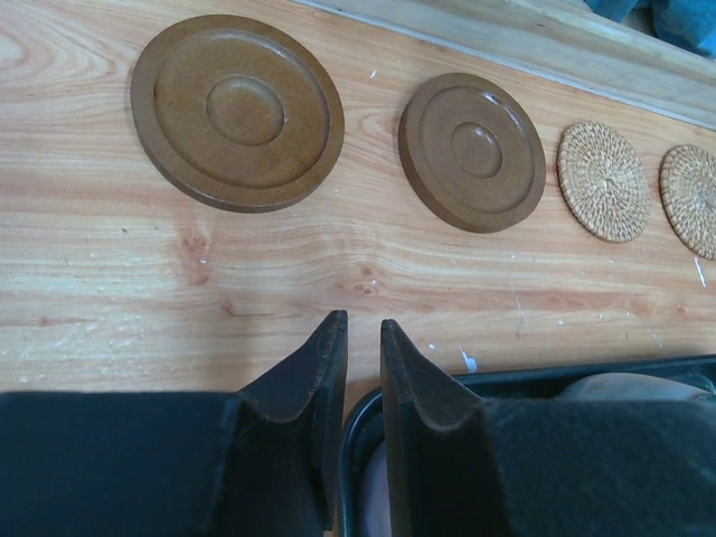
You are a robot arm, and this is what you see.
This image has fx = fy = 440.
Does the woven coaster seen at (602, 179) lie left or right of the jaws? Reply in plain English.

With respect to the fingers, the woven coaster seen at (602, 179) is located on the right.

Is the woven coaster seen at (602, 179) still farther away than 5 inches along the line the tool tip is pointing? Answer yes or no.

yes

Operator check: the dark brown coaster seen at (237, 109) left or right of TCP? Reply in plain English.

To line up with the dark brown coaster seen at (237, 109), the gripper must shift left.

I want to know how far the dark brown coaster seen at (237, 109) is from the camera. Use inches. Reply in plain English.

Seen from the camera, the dark brown coaster seen at (237, 109) lies at a depth of 9.1 inches.

